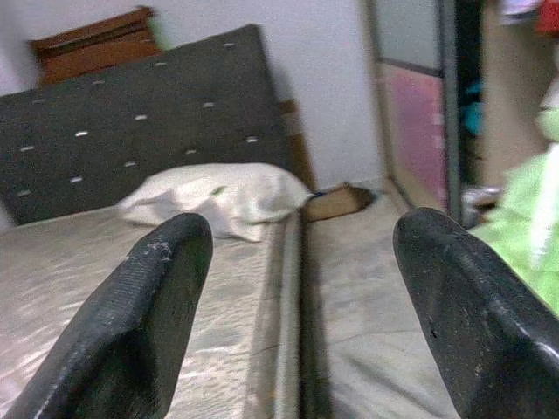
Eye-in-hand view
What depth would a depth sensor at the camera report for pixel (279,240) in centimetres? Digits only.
99.1

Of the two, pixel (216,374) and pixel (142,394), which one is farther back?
pixel (216,374)

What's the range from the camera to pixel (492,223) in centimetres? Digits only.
80.4

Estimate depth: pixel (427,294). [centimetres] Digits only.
8.4

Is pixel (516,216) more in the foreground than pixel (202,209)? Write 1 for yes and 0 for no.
1

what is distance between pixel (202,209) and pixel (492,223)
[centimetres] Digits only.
76.5

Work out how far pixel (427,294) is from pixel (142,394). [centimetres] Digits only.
6.5

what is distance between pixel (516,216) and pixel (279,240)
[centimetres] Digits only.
56.2

